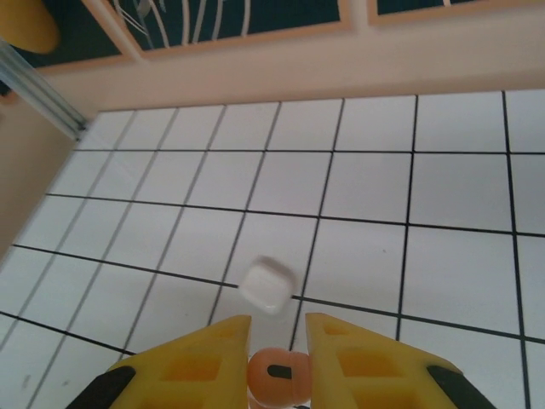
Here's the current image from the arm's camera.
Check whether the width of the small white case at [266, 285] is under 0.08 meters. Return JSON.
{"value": true}
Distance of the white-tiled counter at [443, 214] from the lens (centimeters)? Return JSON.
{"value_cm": 36.2}
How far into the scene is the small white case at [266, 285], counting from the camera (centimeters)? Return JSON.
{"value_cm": 36.6}
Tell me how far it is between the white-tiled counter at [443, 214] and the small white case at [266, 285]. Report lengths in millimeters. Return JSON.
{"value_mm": 207}
